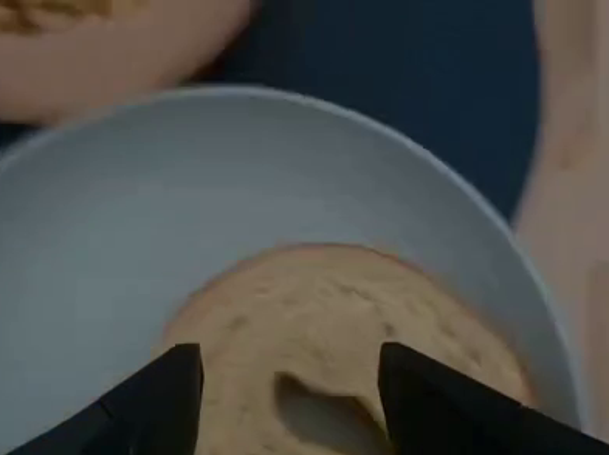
**Question:** Which way should the plate at [48, 268] slide to get closer to the centre of the photo, left or right?
**Answer:** right

**Question:** If the pink bowl at [13, 78] were nudged away from the picture's centre line, which way would it travel, left or right?
**Answer:** left

